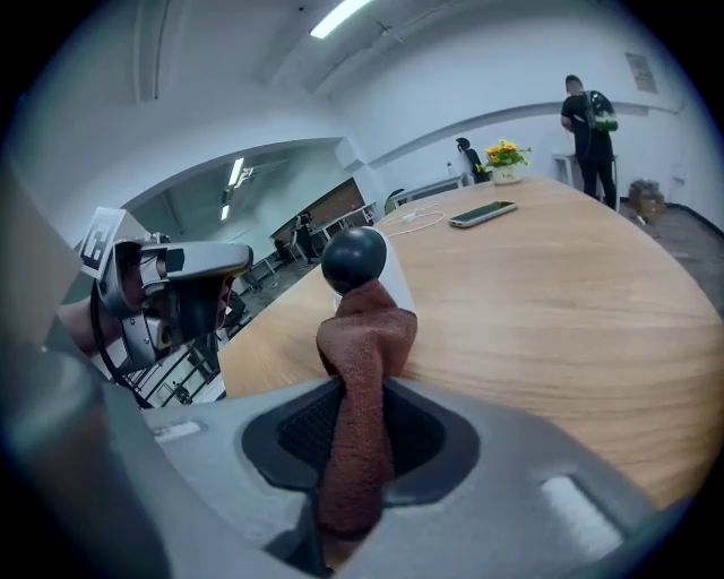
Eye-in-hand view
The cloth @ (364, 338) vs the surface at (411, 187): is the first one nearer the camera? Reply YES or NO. YES
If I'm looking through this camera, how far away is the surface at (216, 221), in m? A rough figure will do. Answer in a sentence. Seen from the camera, the surface at (216, 221) lies at a depth of 4.42 m.
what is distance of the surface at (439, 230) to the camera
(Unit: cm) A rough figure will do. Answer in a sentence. Measured from the camera, the surface at (439, 230) is 37 cm away.
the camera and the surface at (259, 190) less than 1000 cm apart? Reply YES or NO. YES
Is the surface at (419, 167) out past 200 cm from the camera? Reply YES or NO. YES
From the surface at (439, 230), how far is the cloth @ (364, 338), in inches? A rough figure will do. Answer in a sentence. Measured point to point, the surface at (439, 230) and the cloth @ (364, 338) are 14 in apart.
